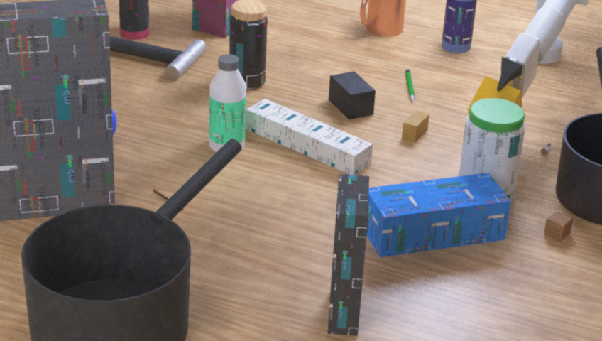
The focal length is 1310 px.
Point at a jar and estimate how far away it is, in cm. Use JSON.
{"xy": [494, 142], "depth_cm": 181.9}
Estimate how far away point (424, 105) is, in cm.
214.0
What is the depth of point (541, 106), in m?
2.15
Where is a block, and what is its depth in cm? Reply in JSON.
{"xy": [415, 126], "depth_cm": 202.1}
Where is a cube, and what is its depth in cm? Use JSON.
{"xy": [558, 226], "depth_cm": 181.1}
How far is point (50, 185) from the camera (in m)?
1.79
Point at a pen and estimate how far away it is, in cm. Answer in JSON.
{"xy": [409, 84], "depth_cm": 218.1}
